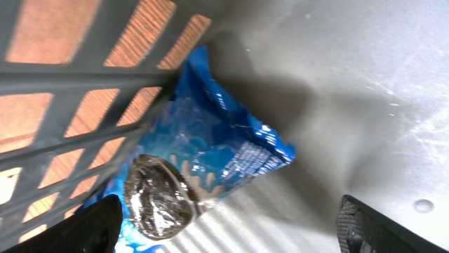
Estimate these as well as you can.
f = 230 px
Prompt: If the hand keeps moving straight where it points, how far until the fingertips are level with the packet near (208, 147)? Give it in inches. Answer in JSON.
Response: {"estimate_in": 0.6}

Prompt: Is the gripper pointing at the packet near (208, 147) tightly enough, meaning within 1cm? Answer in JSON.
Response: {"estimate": false}

